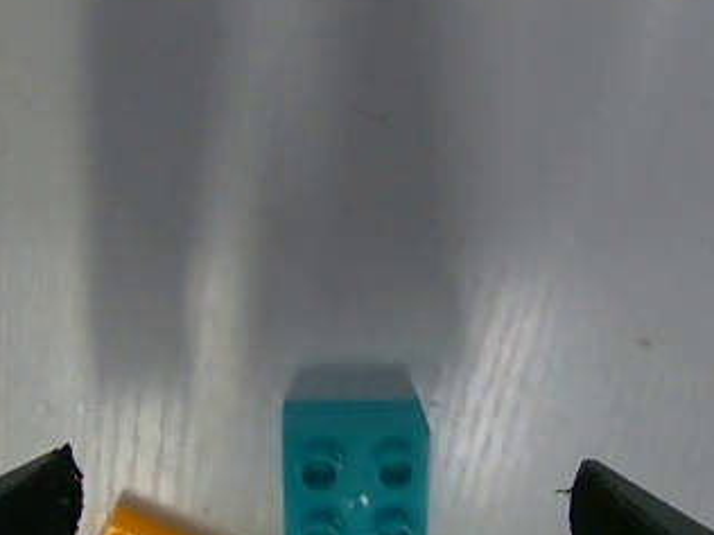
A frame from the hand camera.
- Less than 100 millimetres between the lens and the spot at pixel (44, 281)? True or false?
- False
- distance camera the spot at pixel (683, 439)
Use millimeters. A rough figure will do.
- Approximately 207 millimetres.
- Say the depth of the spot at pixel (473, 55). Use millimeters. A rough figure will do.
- The spot at pixel (473, 55) sits about 185 millimetres away.
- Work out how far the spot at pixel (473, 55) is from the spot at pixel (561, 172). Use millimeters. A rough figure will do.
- It comes to 31 millimetres.
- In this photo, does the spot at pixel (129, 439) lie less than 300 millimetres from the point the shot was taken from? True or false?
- True
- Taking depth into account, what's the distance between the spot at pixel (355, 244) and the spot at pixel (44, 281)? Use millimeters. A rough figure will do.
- Around 67 millimetres.
